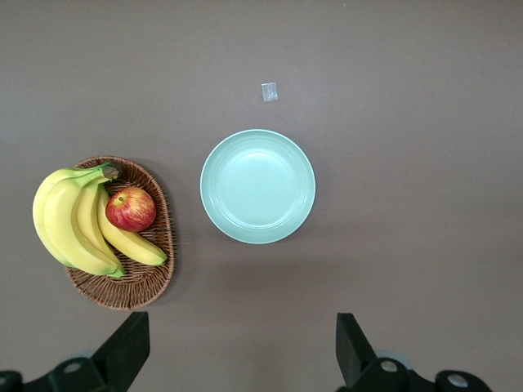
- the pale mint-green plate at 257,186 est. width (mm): 198
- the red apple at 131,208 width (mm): 78
